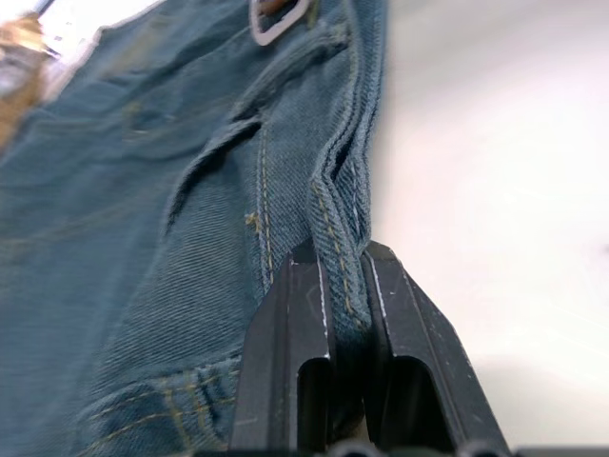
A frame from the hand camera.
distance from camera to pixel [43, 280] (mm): 192
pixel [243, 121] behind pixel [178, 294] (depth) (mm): 42
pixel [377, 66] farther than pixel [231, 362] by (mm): 33
